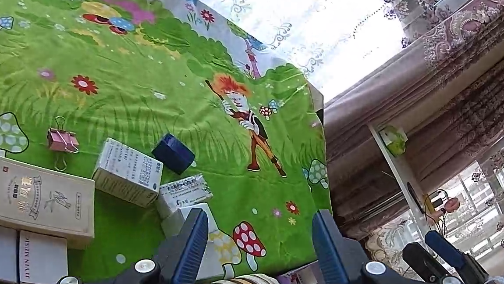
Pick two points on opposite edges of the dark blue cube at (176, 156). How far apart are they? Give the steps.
Actual span: about 5.0 cm
Opposite edges: (158, 142), (189, 167)
Span in the image = sqrt((189 - 158)^2 + (167 - 142)^2) = 40 px
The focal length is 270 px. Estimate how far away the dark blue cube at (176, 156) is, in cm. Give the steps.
Depth = focal length * actual span / span in the image = 270 * 5.0 / 40 = 33.8 cm
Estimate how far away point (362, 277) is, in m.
0.073
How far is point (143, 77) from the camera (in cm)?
40.3
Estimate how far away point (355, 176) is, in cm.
181.8
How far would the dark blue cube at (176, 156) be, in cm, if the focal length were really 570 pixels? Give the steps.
Depth = focal length * actual span / span in the image = 570 * 5.0 / 40 = 71.2 cm
